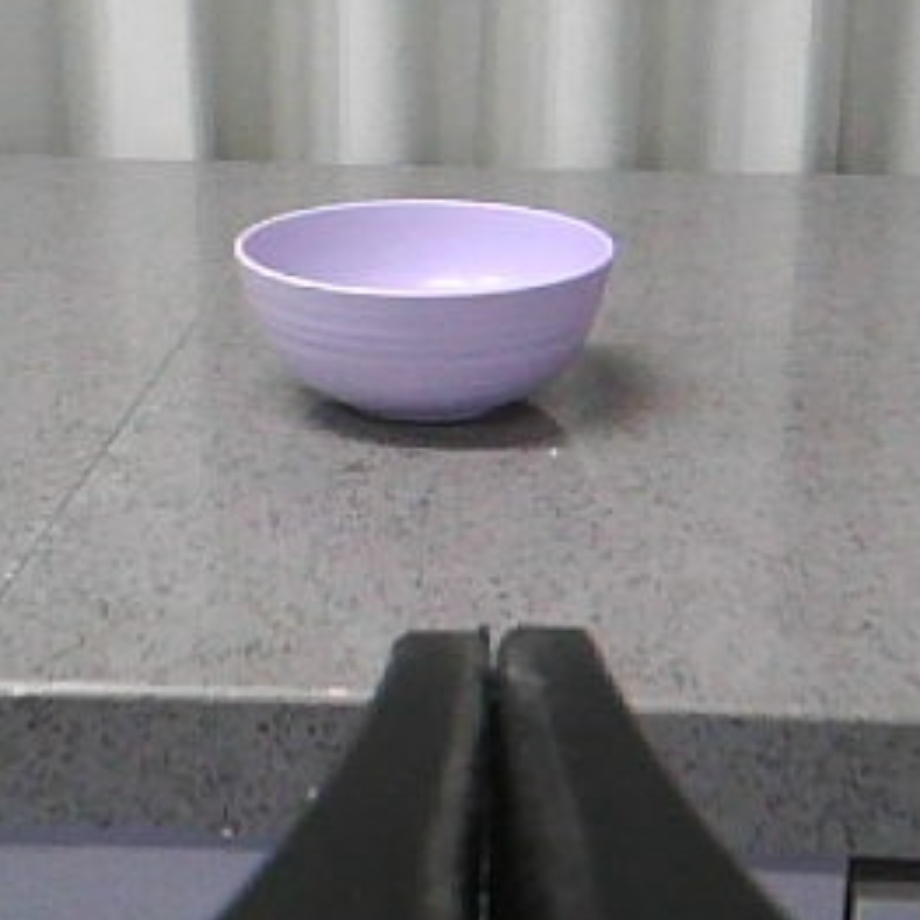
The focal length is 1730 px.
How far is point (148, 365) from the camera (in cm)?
65.2
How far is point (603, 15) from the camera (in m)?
1.00
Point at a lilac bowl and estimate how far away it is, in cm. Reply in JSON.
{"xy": [411, 309], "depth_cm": 54.4}
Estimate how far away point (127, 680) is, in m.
0.42
